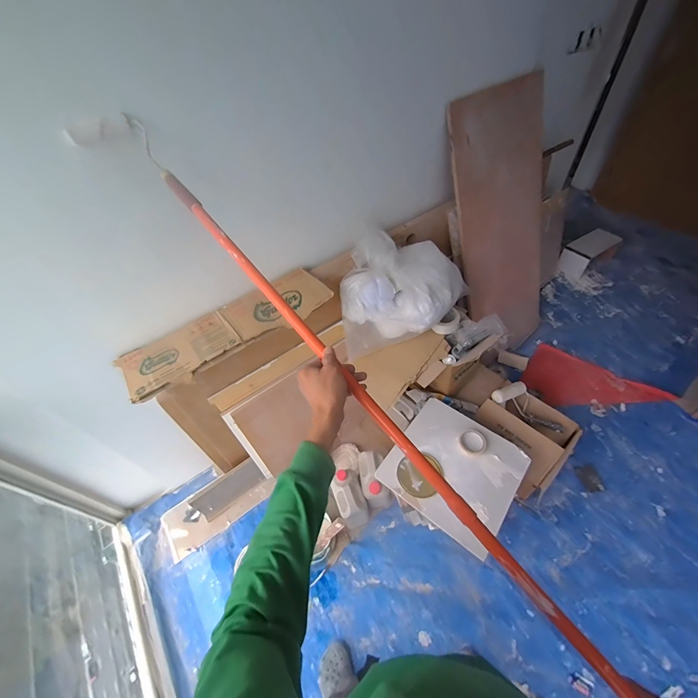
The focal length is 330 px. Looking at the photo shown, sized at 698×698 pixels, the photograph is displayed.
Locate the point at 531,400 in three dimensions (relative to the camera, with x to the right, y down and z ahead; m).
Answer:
(0.848, 0.242, 1.515)

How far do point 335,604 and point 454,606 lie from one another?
0.445 m

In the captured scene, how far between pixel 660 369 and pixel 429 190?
165.7 cm

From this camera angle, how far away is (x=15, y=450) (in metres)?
1.038

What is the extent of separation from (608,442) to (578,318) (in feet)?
2.920

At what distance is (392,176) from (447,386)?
89.2 centimetres

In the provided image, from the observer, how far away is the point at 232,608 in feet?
1.029

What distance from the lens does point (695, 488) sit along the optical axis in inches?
55.71

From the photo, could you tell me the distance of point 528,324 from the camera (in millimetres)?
2035

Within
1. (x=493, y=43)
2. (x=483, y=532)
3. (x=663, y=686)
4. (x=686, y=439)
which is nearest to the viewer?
(x=483, y=532)

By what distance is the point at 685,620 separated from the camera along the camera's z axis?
114.3 cm

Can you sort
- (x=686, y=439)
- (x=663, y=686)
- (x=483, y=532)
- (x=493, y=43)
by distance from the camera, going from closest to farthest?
(x=483, y=532) → (x=663, y=686) → (x=493, y=43) → (x=686, y=439)

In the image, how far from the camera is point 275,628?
0.978 ft

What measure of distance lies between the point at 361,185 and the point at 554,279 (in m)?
1.799

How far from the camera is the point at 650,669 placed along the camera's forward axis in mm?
1066

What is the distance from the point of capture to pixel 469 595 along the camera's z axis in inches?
47.95

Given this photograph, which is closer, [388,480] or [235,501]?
[388,480]

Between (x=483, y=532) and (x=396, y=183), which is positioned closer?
(x=483, y=532)

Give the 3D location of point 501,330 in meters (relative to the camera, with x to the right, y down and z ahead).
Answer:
(0.619, -0.076, 1.323)

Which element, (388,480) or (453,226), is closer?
(388,480)

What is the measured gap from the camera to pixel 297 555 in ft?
1.150

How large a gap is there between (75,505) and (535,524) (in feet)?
6.122

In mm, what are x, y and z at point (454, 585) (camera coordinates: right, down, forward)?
(401, 902, 1241)
